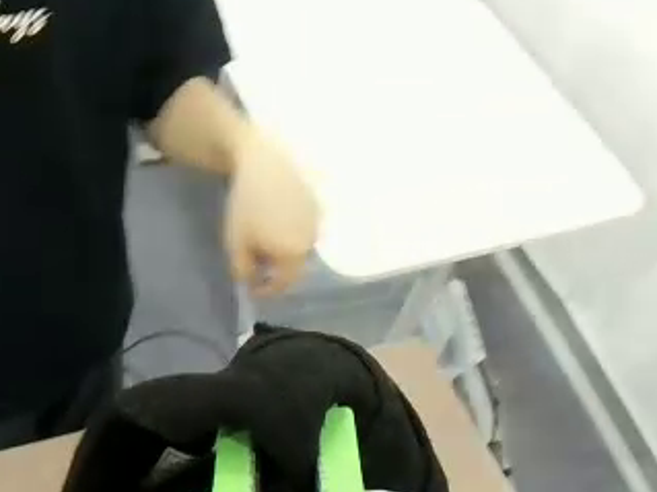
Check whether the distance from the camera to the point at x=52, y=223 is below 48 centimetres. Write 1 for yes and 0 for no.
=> 0
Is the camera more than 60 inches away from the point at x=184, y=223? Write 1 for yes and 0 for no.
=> 1
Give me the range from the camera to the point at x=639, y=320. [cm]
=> 184.1 centimetres
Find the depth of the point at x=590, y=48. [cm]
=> 180.7 centimetres
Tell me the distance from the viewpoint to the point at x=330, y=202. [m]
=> 1.016 metres
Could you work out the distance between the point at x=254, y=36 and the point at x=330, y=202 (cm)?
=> 38.6 centimetres
